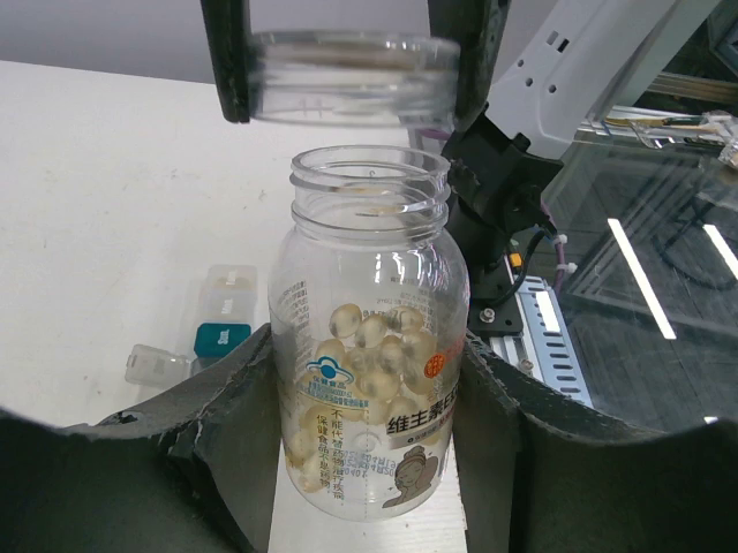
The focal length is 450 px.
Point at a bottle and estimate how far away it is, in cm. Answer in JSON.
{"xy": [370, 281], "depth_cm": 9.5}
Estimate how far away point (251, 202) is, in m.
0.46
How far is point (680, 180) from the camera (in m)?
0.61
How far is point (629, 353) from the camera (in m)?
0.42
